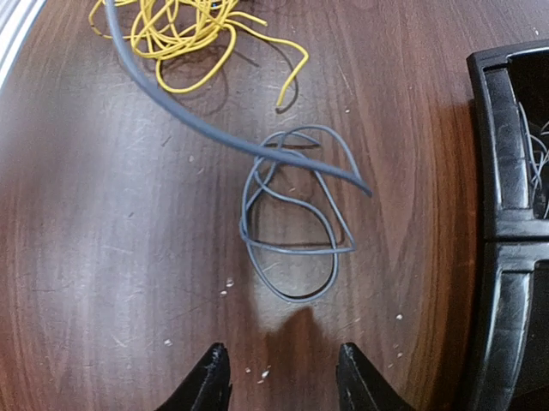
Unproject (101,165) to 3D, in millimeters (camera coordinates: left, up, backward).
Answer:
(95, 20, -135)

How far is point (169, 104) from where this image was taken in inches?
5.72

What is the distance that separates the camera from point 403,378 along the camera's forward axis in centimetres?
13.1

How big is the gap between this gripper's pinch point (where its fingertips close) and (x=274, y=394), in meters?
0.051

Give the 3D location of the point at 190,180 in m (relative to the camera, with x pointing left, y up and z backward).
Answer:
(0.043, 0.012, -0.139)

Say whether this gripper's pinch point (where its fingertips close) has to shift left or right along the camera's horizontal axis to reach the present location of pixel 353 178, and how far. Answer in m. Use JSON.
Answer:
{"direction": "right", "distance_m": 0.037}

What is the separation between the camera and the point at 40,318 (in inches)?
4.53

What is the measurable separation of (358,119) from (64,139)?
17.1 centimetres

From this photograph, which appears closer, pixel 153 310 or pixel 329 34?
pixel 153 310

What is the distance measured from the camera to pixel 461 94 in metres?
0.170

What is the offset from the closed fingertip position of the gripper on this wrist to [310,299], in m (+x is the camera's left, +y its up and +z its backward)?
(-0.013, 0.009, -0.042)

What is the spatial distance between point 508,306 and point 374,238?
0.080 meters

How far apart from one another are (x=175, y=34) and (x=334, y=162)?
12.2 cm

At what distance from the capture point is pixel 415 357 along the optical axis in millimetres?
133

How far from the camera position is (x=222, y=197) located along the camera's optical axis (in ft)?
0.457

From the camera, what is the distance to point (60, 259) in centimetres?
12.3

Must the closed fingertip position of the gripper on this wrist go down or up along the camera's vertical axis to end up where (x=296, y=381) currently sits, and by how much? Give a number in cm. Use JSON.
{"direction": "down", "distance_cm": 3.4}

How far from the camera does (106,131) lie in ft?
0.455

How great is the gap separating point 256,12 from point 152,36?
6.9 cm

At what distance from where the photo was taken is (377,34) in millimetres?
171

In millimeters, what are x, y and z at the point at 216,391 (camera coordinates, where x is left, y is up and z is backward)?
(20, -61, -79)

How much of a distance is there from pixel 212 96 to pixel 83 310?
0.134 meters

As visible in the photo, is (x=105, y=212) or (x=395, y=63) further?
(x=395, y=63)

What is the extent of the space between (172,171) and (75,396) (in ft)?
0.460

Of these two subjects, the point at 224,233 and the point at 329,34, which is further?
the point at 329,34
